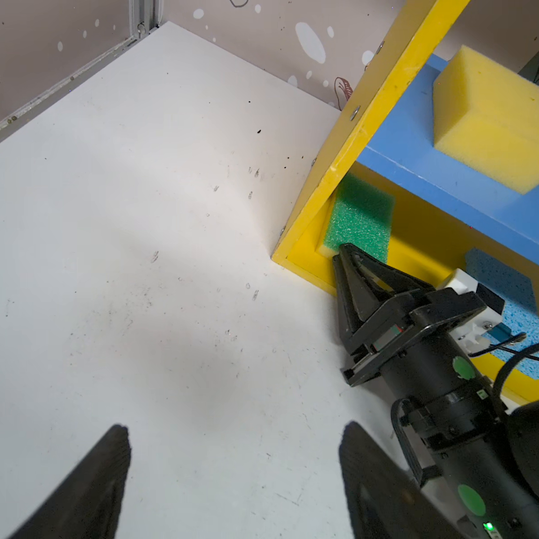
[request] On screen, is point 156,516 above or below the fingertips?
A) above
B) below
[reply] B) below
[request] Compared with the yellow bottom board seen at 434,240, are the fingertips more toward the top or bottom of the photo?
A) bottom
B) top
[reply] A) bottom
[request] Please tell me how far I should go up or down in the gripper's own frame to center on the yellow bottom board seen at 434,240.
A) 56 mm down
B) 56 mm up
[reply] A) 56 mm down
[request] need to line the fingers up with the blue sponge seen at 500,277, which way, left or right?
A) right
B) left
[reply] A) right
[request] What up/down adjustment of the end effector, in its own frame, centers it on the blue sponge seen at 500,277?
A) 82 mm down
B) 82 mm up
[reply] A) 82 mm down
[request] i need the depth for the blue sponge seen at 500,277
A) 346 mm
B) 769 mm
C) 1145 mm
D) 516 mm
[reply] A) 346 mm
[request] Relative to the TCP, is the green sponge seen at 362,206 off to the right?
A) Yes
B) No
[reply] A) Yes
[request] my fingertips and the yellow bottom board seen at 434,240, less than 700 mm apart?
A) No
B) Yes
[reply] B) Yes
